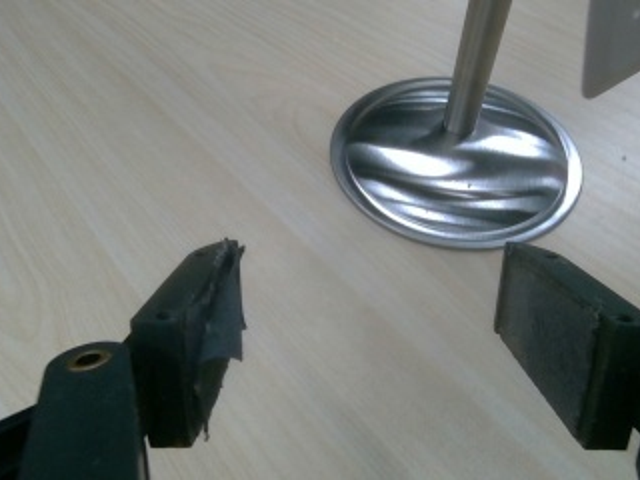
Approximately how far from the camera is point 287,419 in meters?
0.178

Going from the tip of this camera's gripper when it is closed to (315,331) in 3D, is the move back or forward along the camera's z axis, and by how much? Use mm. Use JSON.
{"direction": "forward", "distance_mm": 88}

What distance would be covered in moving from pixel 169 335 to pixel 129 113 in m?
0.275

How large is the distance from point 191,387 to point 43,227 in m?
0.219

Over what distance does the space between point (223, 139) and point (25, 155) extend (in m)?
0.125

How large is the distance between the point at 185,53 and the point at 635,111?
326 millimetres

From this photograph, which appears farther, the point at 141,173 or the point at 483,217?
the point at 141,173

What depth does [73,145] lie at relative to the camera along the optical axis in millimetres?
281

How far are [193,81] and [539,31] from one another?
0.274 m

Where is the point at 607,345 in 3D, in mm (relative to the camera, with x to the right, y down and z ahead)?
(45, 16, 66)

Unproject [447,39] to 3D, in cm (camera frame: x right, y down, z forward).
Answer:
(10.1, -15.9, 34.0)

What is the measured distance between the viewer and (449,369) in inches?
7.35

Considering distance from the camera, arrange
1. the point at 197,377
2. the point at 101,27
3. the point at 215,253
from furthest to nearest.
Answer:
the point at 101,27
the point at 215,253
the point at 197,377

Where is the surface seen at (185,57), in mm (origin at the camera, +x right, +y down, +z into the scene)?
(-104, -142, 337)

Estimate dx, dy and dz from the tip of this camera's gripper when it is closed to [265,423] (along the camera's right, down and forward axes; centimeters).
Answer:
(-3.4, 6.8, 6.5)

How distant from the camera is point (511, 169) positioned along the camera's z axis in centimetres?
24.7

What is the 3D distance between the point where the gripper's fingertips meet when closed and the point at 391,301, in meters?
0.100

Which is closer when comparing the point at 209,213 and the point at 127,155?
the point at 209,213

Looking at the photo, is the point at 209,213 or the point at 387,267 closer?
the point at 387,267

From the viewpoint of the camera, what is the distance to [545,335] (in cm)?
8.2

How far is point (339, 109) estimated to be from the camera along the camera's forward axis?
0.959 feet

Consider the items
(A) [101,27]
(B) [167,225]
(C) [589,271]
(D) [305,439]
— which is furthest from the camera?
(A) [101,27]

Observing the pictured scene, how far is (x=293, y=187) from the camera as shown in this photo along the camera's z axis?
0.826 feet

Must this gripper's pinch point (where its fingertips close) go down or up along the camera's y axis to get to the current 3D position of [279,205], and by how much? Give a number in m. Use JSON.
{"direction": "up", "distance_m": 0.026}

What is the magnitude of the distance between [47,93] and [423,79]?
26.9 cm

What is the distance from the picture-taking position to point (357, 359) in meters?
0.191

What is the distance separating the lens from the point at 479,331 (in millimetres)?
196
